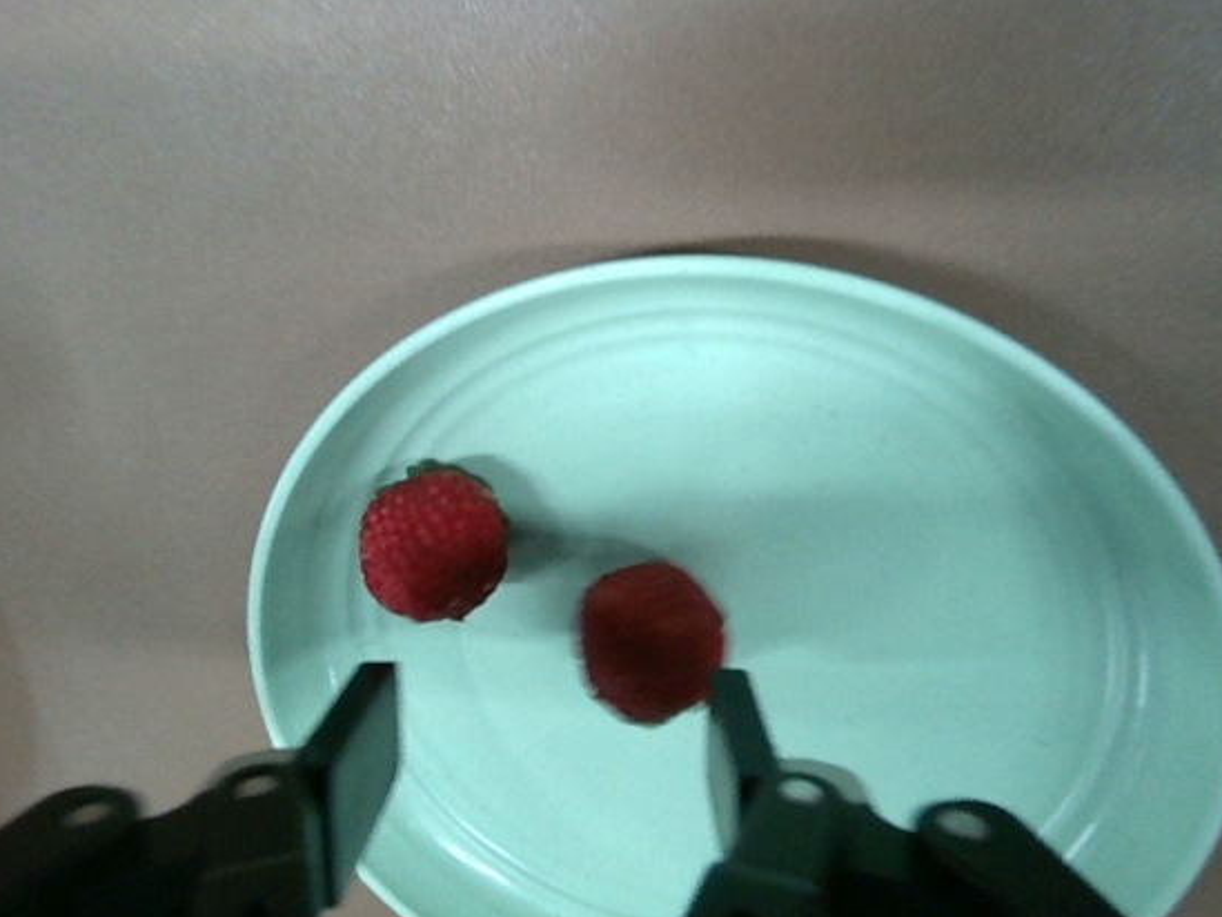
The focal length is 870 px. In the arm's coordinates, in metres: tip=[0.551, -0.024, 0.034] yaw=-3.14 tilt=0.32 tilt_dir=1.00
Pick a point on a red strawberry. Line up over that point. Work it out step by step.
Red strawberry: at (651, 626)
Where the gripper would land: (570, 683)
Gap right in the picture ≈ 0.017 m
Gap up in the picture ≈ 0.015 m
Picture right, in the arm's axes = (cos(yaw), sin(yaw)) = (cos(-3.14), sin(-3.14)) = (-1.000, -0.002)
Picture up, in the arm's axes = (-sin(yaw), cos(yaw)) = (0.002, -1.000)
Move = gap right * picture right + gap up * picture up = 0.017 * (-1.000, -0.002) + 0.015 * (0.002, -1.000) = (-0.017, -0.015) m
New position = tip + move = (0.551, -0.024) + (-0.017, -0.015) = (0.534, -0.039) m
Length of the move = sqrt((-0.017)^2 + (-0.015)^2) = 0.023 m
Lined up before the move (within 0.02 m)? 0.023 >= 0.02, so no
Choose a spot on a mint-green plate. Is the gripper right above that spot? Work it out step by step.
Mint-green plate: at (971, 588)
Where the gripper would land: (570, 683)
Gap right in the picture ≈ 0.081 m
Gap up in the picture ≈ 0.019 m
Picture right, in the arm's axes = (cos(yaw), sin(yaw)) = (cos(-3.14), sin(-3.14)) = (-1.000, -0.002)
Picture up, in the arm's axes = (-sin(yaw), cos(yaw)) = (0.002, -1.000)
Move = gap right * picture right + gap up * picture up = 0.081 * (-1.000, -0.002) + 0.019 * (0.002, -1.000) = (-0.081, -0.019) m
New position = tip + move = (0.551, -0.024) + (-0.081, -0.019) = (0.470, -0.043) m
Length of the move = sqrt((-0.081)^2 + (-0.019)^2) = 0.083 m
Lined up (within 0.02 m)? 0.083 >= 0.02, so no
